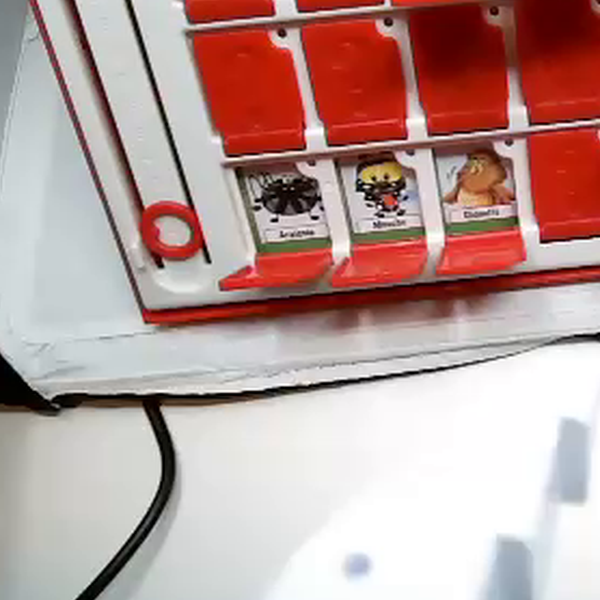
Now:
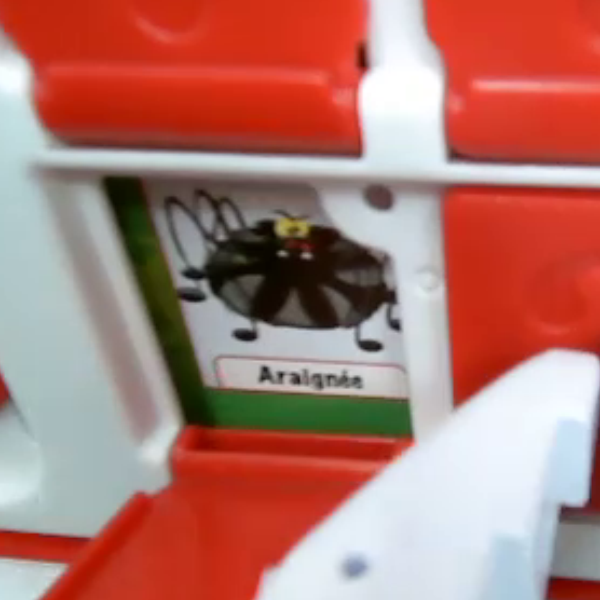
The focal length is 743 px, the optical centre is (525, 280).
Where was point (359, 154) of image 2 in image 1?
[305, 150]
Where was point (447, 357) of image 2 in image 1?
[337, 212]
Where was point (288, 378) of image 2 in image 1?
[288, 235]
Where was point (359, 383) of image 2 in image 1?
[311, 233]
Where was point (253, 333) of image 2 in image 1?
[276, 220]
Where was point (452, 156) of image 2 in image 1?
[328, 148]
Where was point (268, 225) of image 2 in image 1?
[280, 181]
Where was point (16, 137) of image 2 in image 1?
[216, 156]
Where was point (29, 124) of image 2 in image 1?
[220, 152]
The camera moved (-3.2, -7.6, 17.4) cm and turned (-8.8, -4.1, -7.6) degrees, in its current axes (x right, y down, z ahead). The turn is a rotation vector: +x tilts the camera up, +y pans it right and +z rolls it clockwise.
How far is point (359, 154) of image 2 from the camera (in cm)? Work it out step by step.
In image 1: (305, 150)
Lens distortion: small
Corrected for the turn = (305, 150) rotated by (8.8, 4.1, 7.6) degrees = (381, 6)
Shift in y = 6 − 154 = -148 px
Pixels from centre = 6 − 280 = -274 px
Depth = (focal length × move down − pixels from centre × move ahead) / shift = (743 × (-7.6) − (-274) × 17.4) / (-148) = (-5646.8 − (-4767.6)) / (-148) = -879.2 / (-148) = 5.9 cm
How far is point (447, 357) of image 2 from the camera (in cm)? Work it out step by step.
In image 1: (337, 212)
Lens distortion: small
Corrected for the turn = (337, 212) rotated by (8.8, 4.1, 7.6) degrees = (406, 75)
Shift in y = 75 − 357 = -282 px
Pixels from centre = 75 − 280 = -205 px
Depth = (focal length × move down − pixels from centre × move ahead) / shift = (743 × (-7.6) − (-205) × 17.4) / (-282) = (-5646.8 − (-3567)) / (-282) = -2079.8 / (-282) = 7.4 cm
